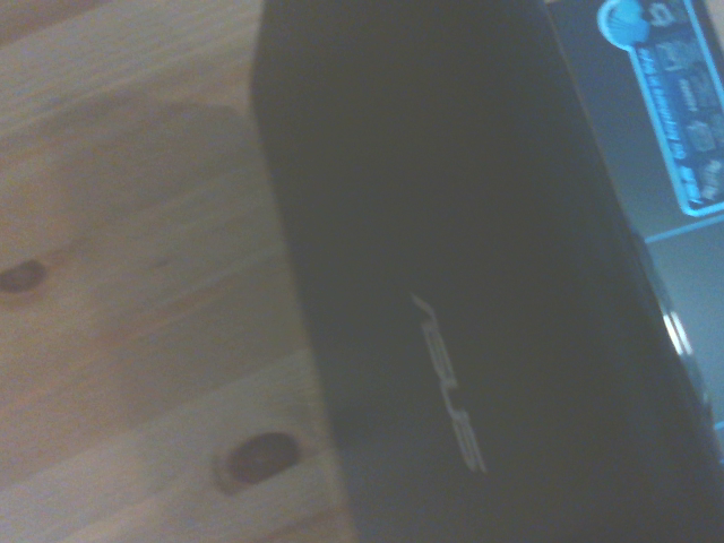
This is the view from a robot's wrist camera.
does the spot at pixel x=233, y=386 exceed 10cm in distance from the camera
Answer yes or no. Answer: Yes.
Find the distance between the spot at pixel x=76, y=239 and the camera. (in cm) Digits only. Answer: 31.2
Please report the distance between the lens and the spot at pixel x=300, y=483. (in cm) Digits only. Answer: 29.8
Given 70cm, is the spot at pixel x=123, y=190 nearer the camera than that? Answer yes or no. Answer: Yes.
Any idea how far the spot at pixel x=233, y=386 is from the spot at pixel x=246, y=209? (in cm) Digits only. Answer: 8.1
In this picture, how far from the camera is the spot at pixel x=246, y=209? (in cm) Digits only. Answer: 31.5
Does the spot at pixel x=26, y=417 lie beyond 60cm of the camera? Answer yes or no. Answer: No.
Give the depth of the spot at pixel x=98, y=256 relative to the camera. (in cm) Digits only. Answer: 31.1
